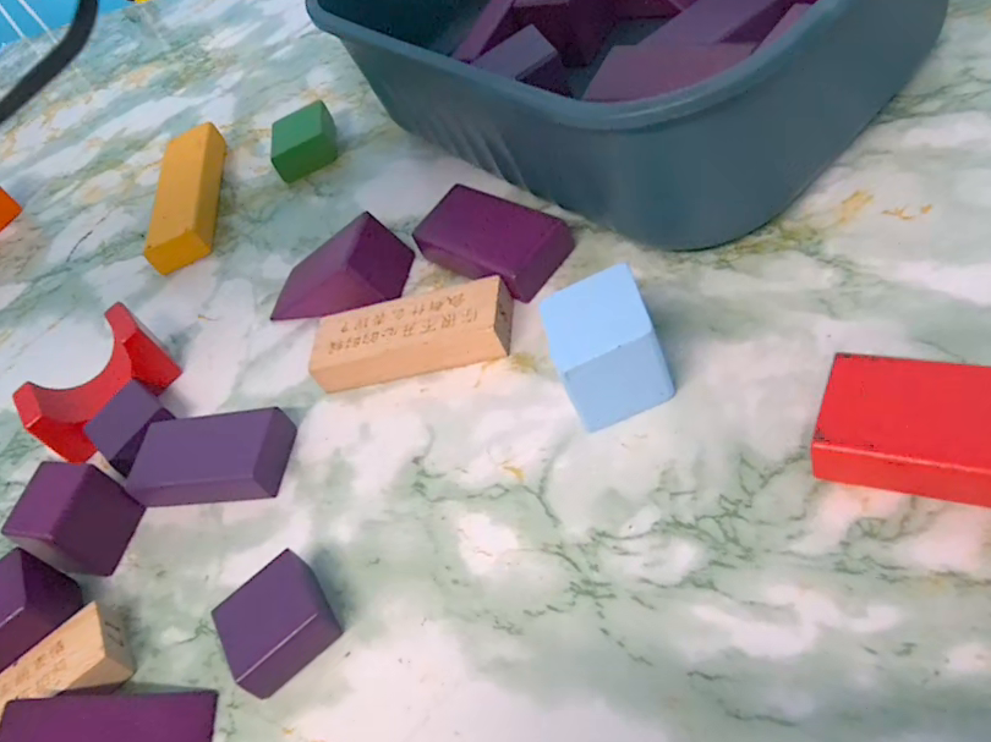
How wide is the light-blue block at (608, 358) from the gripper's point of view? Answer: About 0.028 metres across.
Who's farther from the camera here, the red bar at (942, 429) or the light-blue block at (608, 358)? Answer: The light-blue block is the farther one.
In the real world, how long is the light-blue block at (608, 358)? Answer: 0.040 metres.
